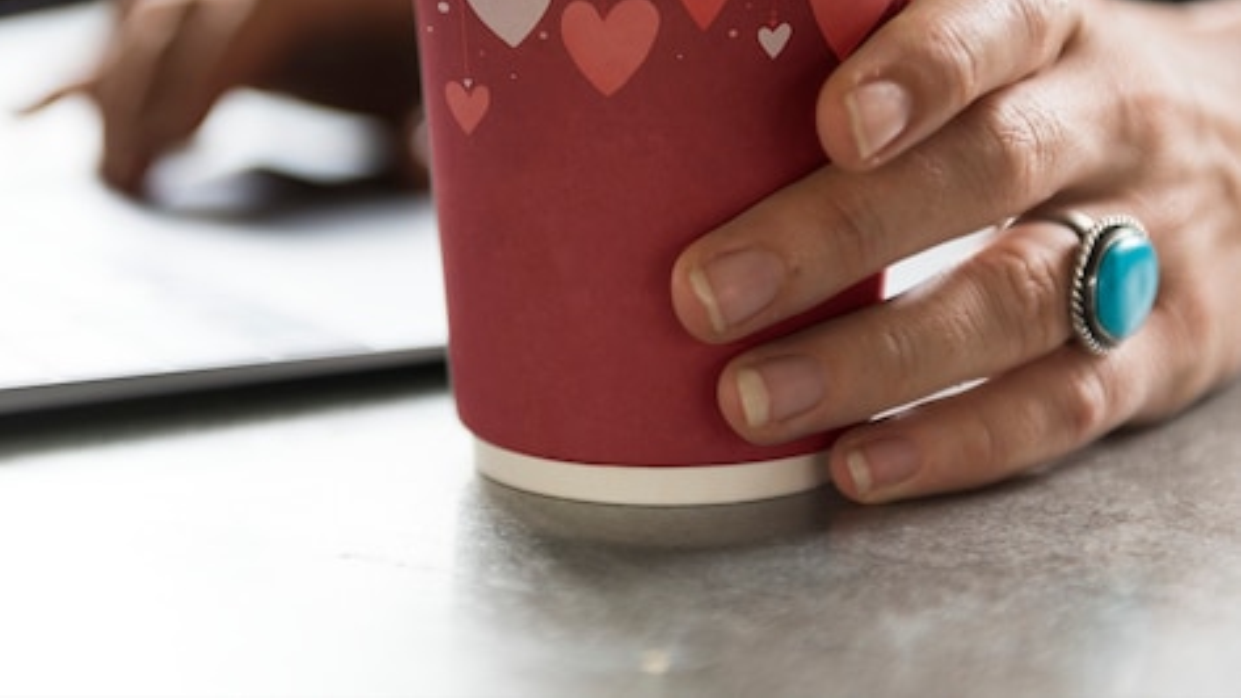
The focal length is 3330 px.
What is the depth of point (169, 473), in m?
0.55
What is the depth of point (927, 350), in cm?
53.4
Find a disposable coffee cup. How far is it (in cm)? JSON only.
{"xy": [641, 64], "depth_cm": 51.3}
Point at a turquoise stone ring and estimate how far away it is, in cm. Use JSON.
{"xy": [1111, 279], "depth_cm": 55.1}
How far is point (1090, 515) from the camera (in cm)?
52.6
